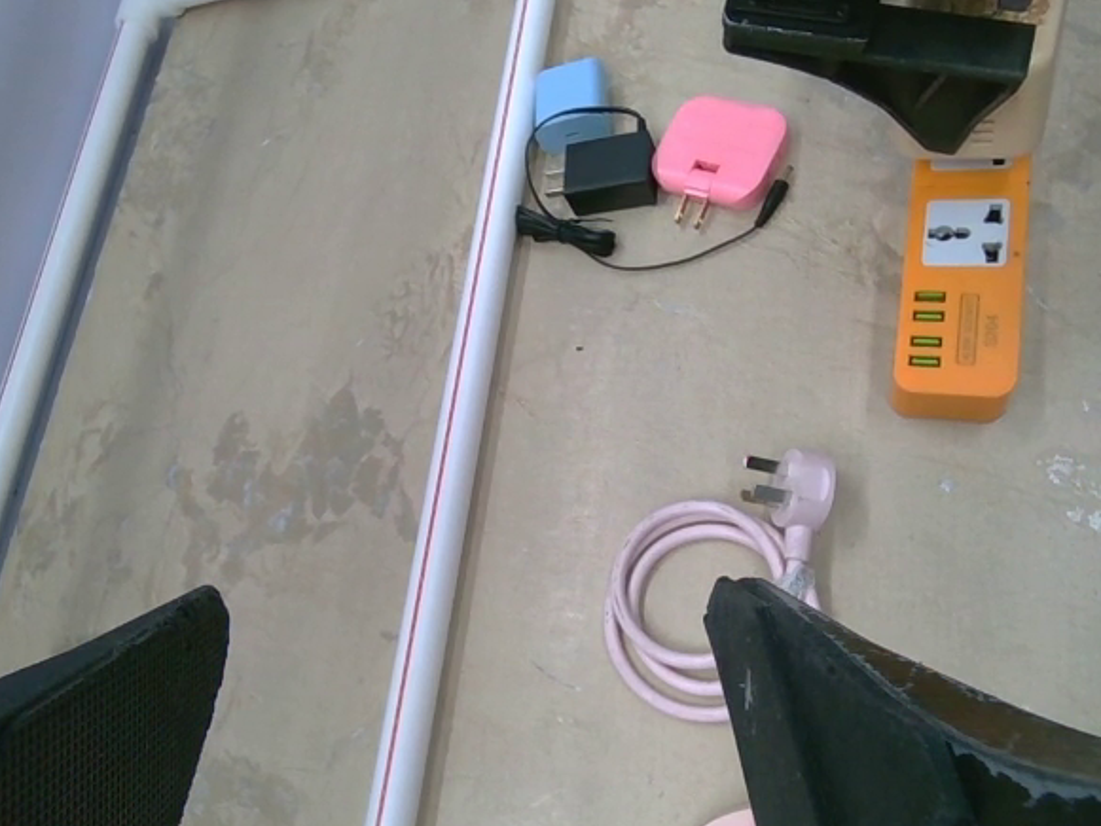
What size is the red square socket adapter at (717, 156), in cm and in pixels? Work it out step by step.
Real size ~ 7.3 cm
Endpoints: (694, 226), (736, 100)
Apparent size = sqrt((736 - 694)**2 + (226 - 100)**2) = 133 px
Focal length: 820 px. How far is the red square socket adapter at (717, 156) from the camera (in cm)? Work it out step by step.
Depth = focal length * real size / apparent size = 820 * 7.3 / 133 = 45.0 cm
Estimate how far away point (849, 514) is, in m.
0.377
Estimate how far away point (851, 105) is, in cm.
43.7
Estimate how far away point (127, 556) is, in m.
0.540
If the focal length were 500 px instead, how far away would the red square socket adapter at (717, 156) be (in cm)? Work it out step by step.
Depth = focal length * real size / apparent size = 500 * 7.3 / 133 = 27.4 cm
